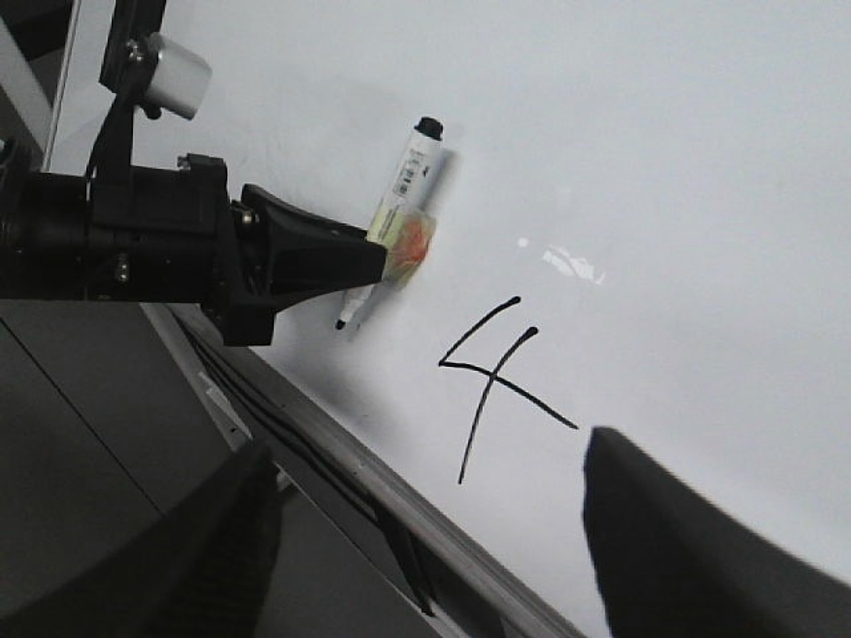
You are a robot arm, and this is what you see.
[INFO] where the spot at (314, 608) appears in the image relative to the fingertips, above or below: below
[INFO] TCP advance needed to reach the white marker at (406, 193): 256 millimeters
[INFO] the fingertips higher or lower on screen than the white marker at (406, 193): lower
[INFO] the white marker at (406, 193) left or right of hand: left
